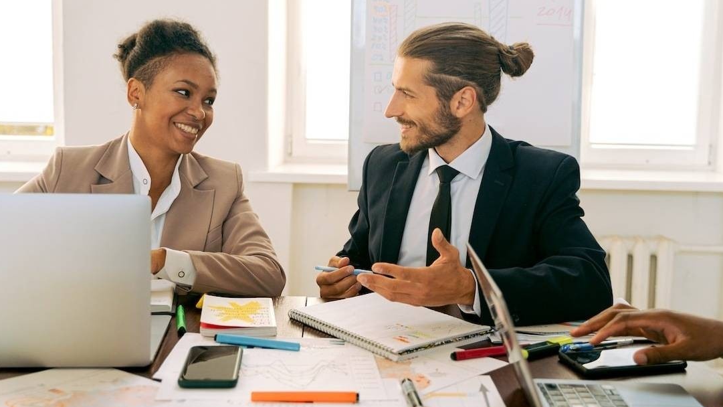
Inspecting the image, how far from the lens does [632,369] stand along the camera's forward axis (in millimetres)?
1160

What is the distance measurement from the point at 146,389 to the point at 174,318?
38 cm

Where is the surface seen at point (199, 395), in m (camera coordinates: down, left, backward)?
(0.26, 0.22, -1.02)

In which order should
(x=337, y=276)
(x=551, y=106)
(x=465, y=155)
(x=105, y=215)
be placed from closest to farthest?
(x=105, y=215)
(x=337, y=276)
(x=465, y=155)
(x=551, y=106)

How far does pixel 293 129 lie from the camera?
3.39 meters

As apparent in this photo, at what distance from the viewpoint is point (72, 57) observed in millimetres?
3024

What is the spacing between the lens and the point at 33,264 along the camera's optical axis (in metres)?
1.05

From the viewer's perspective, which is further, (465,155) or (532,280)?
(465,155)

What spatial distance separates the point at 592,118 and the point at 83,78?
2167mm

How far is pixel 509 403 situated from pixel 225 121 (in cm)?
225

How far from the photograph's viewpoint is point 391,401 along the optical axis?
3.33 ft

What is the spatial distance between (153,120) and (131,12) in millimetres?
1228

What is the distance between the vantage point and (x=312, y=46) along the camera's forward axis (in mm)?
3331

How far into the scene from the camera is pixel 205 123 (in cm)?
204

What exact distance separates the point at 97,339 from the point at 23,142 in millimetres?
2574

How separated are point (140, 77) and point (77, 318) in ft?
3.47

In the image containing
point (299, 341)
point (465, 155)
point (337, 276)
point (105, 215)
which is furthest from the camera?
point (465, 155)

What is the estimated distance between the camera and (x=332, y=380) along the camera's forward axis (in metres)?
1.09

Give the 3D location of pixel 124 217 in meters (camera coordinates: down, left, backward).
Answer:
(0.02, 0.34, -1.08)

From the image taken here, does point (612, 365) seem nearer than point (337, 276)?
Yes

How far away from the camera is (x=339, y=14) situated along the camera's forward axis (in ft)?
10.9

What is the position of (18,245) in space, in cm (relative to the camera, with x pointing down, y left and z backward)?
(6, 48, -104)
